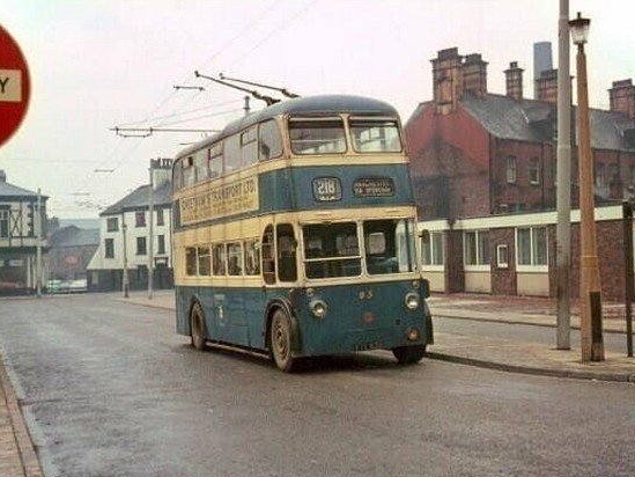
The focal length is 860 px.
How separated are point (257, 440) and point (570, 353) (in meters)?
8.26

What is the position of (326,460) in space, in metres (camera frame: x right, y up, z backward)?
(0.08, -1.95, -7.51)

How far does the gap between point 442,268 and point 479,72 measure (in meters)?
17.2

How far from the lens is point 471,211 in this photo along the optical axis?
5192cm

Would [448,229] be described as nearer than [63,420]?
No

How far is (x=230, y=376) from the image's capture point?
44.8 feet

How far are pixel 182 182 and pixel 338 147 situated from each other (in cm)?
624

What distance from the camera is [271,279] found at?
1404 centimetres

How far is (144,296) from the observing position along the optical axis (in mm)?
61505

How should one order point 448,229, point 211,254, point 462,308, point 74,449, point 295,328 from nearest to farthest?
1. point 74,449
2. point 295,328
3. point 211,254
4. point 462,308
5. point 448,229

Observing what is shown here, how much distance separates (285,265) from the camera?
540 inches

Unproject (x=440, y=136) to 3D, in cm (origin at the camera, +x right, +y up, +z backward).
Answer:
(770, 643, -5393)

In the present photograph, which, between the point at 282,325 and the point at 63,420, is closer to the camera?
the point at 63,420

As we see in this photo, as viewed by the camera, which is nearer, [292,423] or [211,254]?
[292,423]

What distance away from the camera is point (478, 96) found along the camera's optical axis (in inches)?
2119

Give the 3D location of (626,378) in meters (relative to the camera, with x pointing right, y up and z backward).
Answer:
(4.36, -1.97, -12.15)

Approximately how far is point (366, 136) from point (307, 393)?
15.1ft

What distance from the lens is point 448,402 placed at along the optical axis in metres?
10.5

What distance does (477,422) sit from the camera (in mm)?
9166

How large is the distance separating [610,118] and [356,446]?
59368mm

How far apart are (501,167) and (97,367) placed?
38.8 m

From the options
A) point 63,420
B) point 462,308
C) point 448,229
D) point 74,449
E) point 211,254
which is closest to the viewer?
point 74,449

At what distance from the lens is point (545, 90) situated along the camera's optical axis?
59.3 meters
